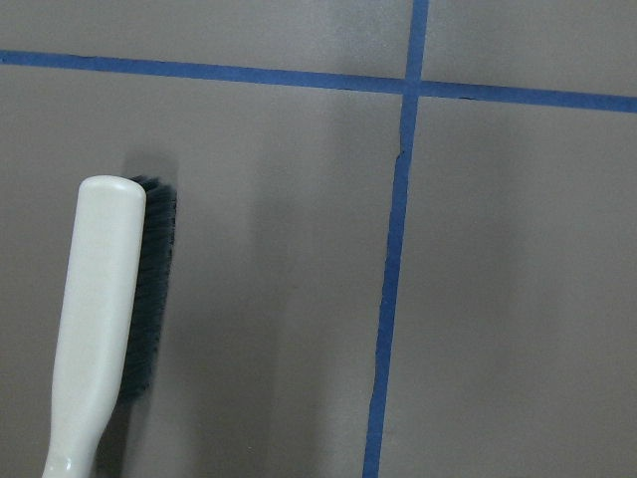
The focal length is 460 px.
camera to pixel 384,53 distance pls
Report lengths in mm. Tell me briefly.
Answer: From the lens, pixel 384,53 is about 303 millimeters away.
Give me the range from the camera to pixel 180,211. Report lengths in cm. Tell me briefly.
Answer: Pixel 180,211 lies at roughly 31.3 centimeters from the camera.
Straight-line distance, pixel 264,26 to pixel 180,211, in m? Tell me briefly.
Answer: As the crow flies, pixel 264,26 to pixel 180,211 is 0.137 meters.
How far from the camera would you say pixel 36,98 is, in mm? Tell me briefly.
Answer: Pixel 36,98 lies at roughly 322 millimeters from the camera.
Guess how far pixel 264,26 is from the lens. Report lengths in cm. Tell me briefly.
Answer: Pixel 264,26 appears at a camera distance of 31.0 centimeters.
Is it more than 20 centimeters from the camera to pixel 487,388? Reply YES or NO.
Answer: YES
